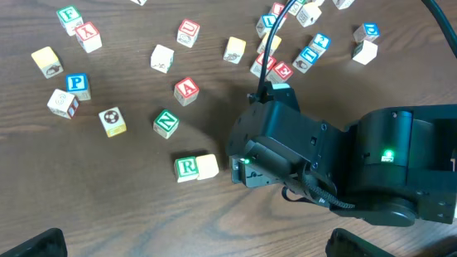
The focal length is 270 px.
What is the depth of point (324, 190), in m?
0.236
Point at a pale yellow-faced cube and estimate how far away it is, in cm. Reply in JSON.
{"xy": [235, 49], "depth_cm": 47.2}
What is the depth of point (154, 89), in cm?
45.6
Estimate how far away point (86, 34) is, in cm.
43.0
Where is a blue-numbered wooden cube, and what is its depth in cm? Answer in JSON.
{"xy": [77, 81], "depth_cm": 40.4}
